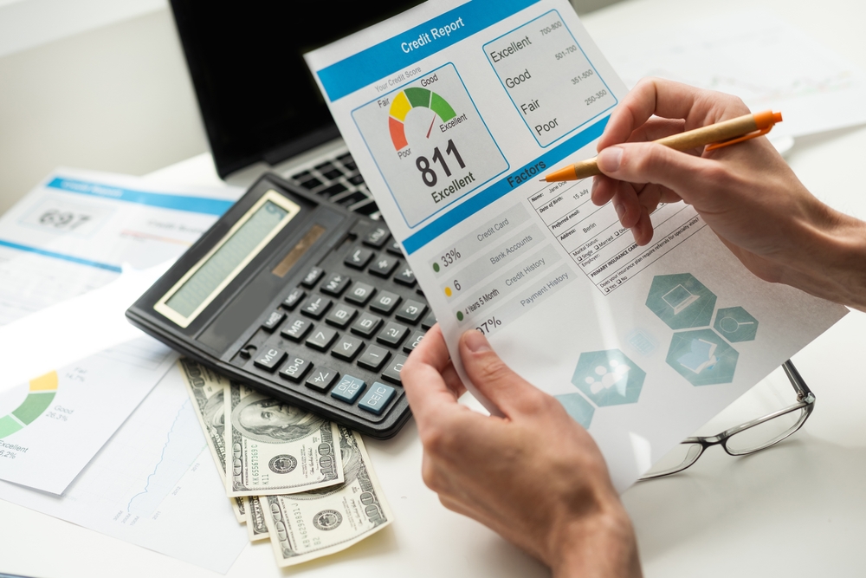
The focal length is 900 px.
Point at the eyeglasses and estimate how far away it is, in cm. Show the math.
Location: (743, 432)
Edges: (639, 479), (814, 398)
Apparent size = √((814 - 639)² + (479 - 398)²) = 193 px
Physical size ≈ 10.4 cm
Distance = focal length × physical size / apparent size = 900 × 10.4 / 193 = 48.5 cm
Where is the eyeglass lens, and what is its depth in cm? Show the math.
Location: (765, 432)
Edges: (727, 450), (806, 414)
Apparent size = √((806 - 727)² + (450 - 414)²) = 87 px
Physical size ≈ 4.7 cm
Distance = focal length × physical size / apparent size = 900 × 4.7 / 87 = 48.6 cm
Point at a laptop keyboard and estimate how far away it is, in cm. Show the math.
Location: (339, 185)
Edges: (306, 169), (380, 213)
Apparent size = √((380 - 306)² + (213 - 169)²) = 86 px
Physical size ≈ 6.5 cm
Distance = focal length × physical size / apparent size = 900 × 6.5 / 86 = 68.0 cm
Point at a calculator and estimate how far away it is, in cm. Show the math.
Location: (295, 307)
Edges: (181, 257), (407, 353)
Apparent size = √((407 - 181)² + (353 - 257)²) = 246 px
Physical size ≈ 15.2 cm
Distance = focal length × physical size / apparent size = 900 × 15.2 / 246 = 55.6 cm
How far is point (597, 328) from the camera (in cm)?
47.2
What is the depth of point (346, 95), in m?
0.45
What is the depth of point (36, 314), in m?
0.62
